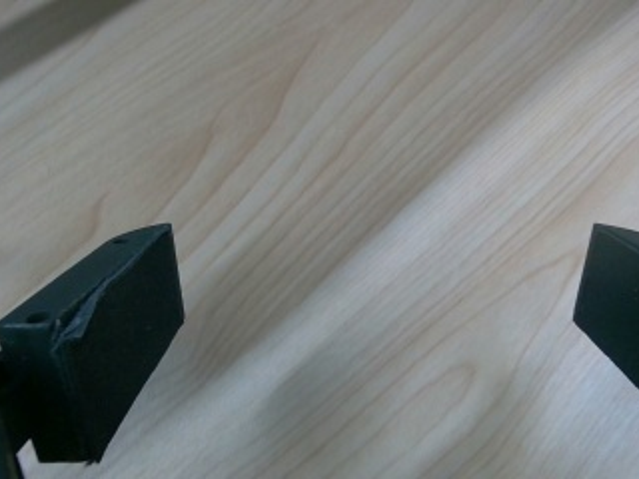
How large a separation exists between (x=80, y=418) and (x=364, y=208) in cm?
11.1

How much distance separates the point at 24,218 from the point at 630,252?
19.5 centimetres

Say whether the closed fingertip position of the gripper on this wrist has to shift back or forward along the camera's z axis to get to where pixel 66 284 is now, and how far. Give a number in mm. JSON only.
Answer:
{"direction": "back", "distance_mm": 42}

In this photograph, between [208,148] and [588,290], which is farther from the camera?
[208,148]

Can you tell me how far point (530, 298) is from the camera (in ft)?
0.432

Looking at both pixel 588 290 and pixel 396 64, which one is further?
pixel 396 64

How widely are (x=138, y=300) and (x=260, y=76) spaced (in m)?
0.144

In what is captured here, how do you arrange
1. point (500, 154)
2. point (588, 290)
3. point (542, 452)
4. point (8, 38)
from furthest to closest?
point (8, 38)
point (500, 154)
point (542, 452)
point (588, 290)

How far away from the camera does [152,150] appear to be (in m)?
0.180

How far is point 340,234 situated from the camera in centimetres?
15.1

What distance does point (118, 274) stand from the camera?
0.072 m

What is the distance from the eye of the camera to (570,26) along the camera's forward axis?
0.609ft

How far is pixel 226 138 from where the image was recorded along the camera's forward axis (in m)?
0.178

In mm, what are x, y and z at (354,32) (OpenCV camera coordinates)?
(16, -97, 201)

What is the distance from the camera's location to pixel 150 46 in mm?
214

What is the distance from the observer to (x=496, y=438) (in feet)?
0.376

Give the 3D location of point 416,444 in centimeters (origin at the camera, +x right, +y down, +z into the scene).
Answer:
(2.7, 5.6, 11.7)

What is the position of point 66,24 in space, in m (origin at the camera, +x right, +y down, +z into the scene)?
(-0.132, -0.112, 0.232)

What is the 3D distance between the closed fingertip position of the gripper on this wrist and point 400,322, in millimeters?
34

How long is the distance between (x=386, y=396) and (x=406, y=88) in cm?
12.3

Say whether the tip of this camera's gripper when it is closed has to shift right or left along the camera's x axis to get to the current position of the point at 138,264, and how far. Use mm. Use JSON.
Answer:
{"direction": "left", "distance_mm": 47}

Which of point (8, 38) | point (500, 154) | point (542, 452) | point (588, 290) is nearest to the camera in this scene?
point (588, 290)

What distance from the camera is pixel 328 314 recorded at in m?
0.138

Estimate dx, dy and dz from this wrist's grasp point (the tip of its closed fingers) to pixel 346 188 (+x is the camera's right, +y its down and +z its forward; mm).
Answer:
(-6, -21, 49)

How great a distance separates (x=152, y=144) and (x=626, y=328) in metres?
0.172

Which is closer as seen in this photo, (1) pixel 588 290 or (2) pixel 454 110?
(1) pixel 588 290

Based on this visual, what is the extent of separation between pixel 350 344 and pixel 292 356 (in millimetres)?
18
